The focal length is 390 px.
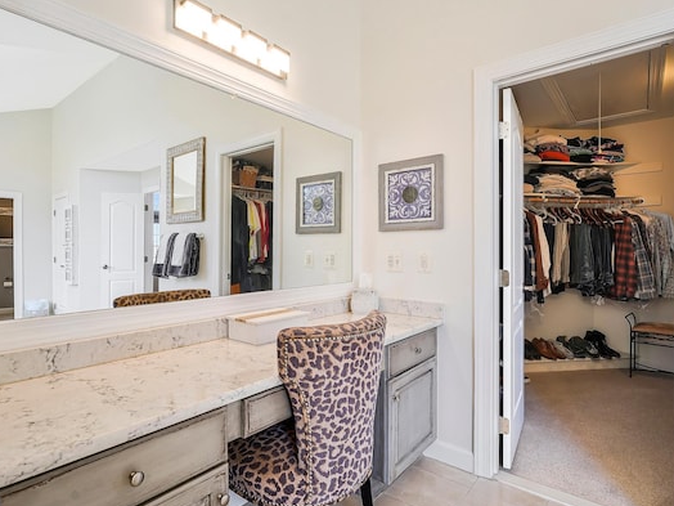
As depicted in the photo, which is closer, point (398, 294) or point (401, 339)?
point (401, 339)

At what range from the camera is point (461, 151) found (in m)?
2.13

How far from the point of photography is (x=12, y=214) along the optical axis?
3.82 feet

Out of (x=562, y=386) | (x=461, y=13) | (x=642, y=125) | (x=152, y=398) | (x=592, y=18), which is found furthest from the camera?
(x=642, y=125)

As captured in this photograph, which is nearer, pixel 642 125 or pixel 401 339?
pixel 401 339

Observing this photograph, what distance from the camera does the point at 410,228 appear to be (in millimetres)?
2301

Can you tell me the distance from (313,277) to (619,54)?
5.86 ft

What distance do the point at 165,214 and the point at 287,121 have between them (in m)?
0.86

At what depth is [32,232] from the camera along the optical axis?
1224 mm

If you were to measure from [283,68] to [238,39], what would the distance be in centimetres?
29

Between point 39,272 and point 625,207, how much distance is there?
473 centimetres

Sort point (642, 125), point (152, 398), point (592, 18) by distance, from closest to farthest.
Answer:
point (152, 398) < point (592, 18) < point (642, 125)

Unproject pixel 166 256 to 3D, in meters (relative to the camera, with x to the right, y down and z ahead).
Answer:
(-0.69, 0.02, 1.54)

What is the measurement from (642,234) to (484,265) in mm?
2497

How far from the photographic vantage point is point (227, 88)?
5.64 feet

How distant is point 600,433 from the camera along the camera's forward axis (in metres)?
2.57

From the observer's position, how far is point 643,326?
3.65 m

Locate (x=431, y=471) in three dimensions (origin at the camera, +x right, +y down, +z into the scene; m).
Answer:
(0.50, 1.17, 2.09)

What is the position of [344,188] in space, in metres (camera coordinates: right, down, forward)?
(0.04, -0.40, 2.43)

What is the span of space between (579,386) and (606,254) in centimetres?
122

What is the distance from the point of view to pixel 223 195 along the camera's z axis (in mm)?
1789

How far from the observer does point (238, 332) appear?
1631 mm
